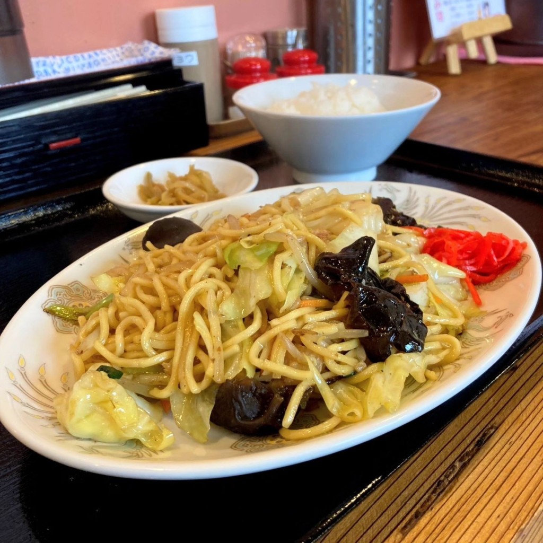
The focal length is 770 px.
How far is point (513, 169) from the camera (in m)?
0.540
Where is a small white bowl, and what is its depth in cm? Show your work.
Location: (336, 132)
Endpoints: (256, 129), (432, 106)
Size in the image = √((432 − 256)² + (129 − 106)²) = 177 px
Physical size ≈ 12.4 cm
Depth = focal length × physical size / size in the image = 770 × 12.4 / 177 = 53.9 cm
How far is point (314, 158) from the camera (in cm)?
53.9
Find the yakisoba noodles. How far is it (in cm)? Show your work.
Location: (261, 322)
Endpoints: (75, 361), (463, 276)
Size in the image = √((463 − 75)² + (361 − 276)²) = 397 px
Physical size ≈ 20.3 cm
Depth = focal length × physical size / size in the image = 770 × 20.3 / 397 = 39.4 cm
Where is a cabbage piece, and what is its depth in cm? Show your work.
Location: (110, 413)
Endpoints: (59, 394), (173, 437)
Size in the image = √((173 − 59)² + (437 − 394)²) = 122 px
Physical size ≈ 5.7 cm
Depth = focal length × physical size / size in the image = 770 × 5.7 / 122 = 36.0 cm
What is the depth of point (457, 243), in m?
0.441
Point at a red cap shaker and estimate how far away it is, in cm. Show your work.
Location: (249, 72)
Endpoints: (225, 80), (271, 65)
Size in the image = √((271 − 225)² + (80 − 65)²) = 48 px
Physical size ≈ 4.2 cm
Depth = focal length × physical size / size in the image = 770 × 4.2 / 48 = 67.4 cm
